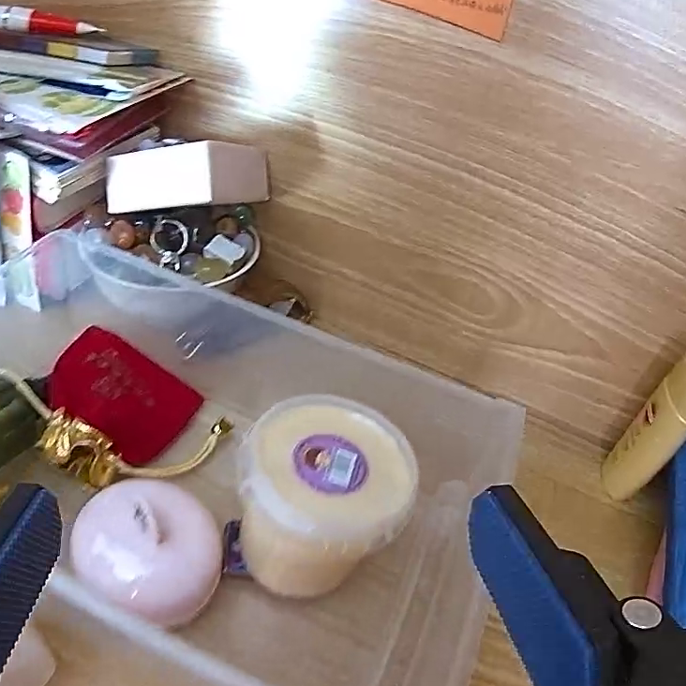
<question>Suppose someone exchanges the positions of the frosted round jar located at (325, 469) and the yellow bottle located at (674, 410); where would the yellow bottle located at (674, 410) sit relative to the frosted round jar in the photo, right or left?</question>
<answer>left</answer>
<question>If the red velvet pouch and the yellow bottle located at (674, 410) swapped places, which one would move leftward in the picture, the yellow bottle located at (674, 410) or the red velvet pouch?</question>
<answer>the yellow bottle</answer>
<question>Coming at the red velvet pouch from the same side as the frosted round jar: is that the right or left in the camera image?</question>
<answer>right</answer>
